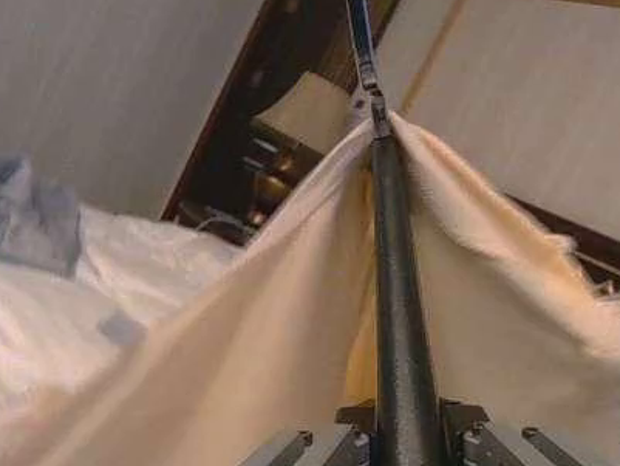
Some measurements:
> Which is farther from the spot the photo was taken from, pixel (180, 67) or pixel (317, 146)?
pixel (180, 67)
> Which is farther from the spot the photo was taken from, pixel (180, 81) or pixel (150, 290)?
pixel (180, 81)
> Which is farther from the spot the photo was taken from, pixel (271, 39) or pixel (614, 273)?
pixel (271, 39)
> Depth reading at pixel (28, 217)? Report lengths in metres. Just the number.
1.12
> How long would a straight line from pixel (271, 39) to pixel (317, 146) be? Report lengths in metres. Just the number.
1.44
> Next, the distance between pixel (180, 67) and pixel (150, 290). Report lengths in metres. Just the number.
2.77
